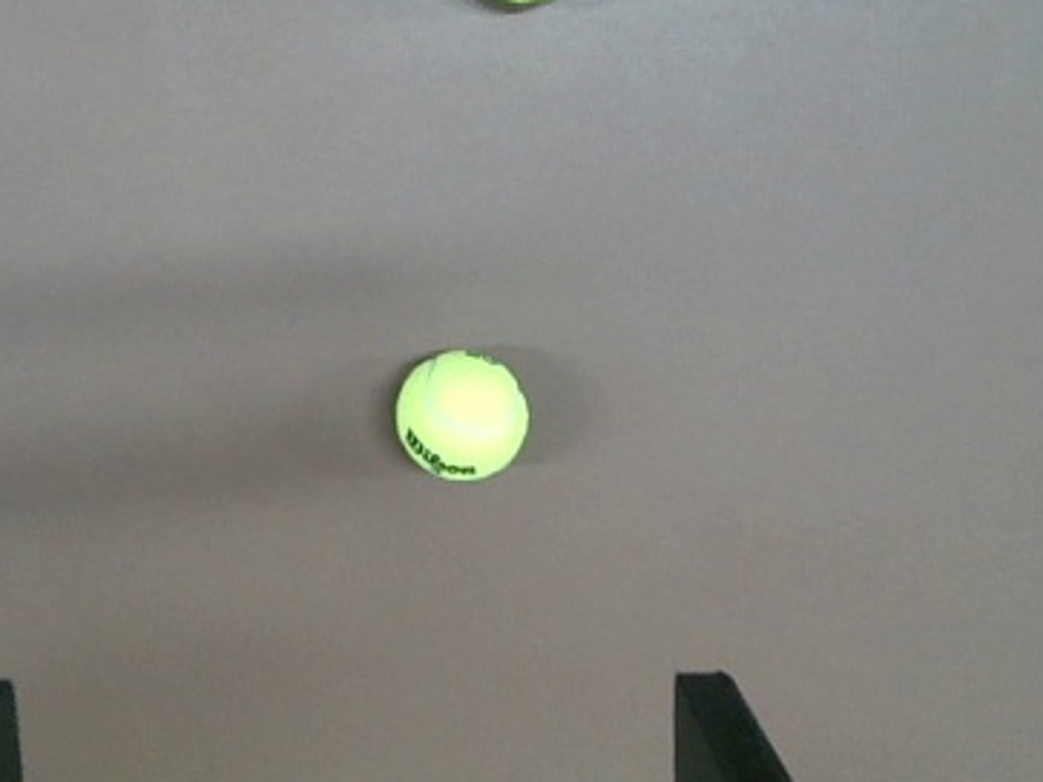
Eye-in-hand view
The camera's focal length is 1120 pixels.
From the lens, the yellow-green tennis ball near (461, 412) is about 56.3 centimeters away.
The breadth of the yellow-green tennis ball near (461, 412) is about 6.7 centimeters.
